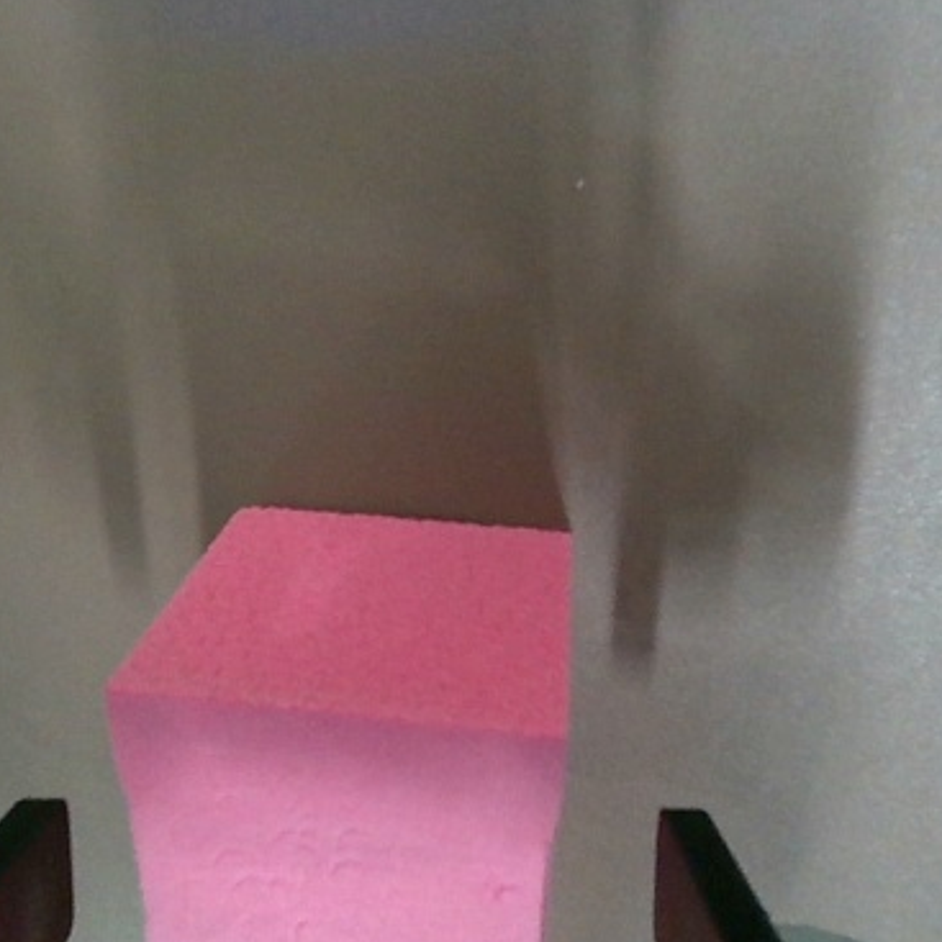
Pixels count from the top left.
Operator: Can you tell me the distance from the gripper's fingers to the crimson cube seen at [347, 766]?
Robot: 0.046 metres
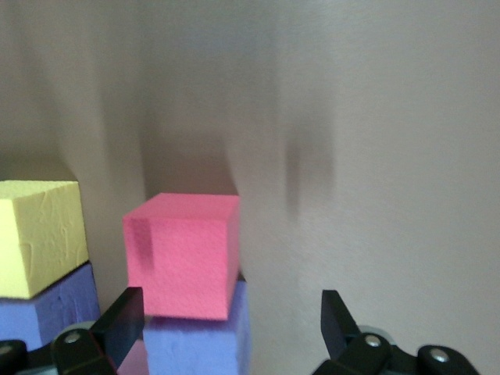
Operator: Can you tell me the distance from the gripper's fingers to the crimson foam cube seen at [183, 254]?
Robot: 0.039 metres
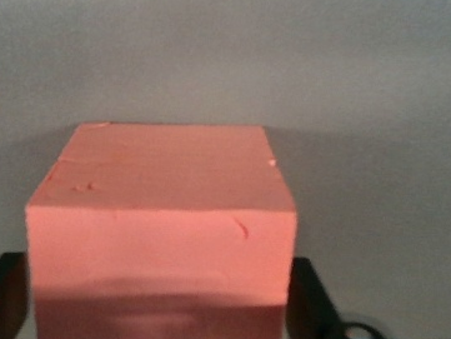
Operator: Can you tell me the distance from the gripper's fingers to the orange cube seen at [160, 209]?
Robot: 0.069 metres
